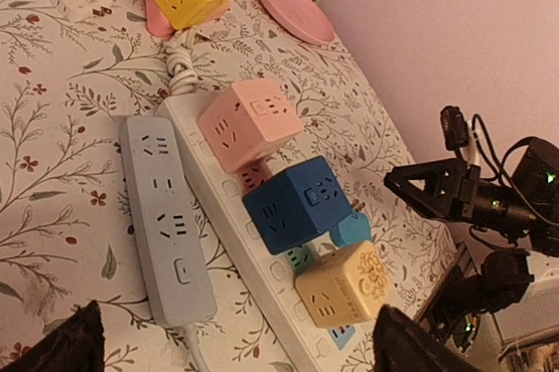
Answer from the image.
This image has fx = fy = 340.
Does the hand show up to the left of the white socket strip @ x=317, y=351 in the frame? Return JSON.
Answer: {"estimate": true}
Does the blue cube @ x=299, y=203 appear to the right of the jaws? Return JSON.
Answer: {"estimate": true}
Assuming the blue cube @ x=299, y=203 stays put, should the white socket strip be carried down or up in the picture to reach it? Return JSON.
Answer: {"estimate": "up"}
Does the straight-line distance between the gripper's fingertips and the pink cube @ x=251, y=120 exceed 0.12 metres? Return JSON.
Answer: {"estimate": true}
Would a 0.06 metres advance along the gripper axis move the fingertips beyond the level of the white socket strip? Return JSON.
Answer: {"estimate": false}
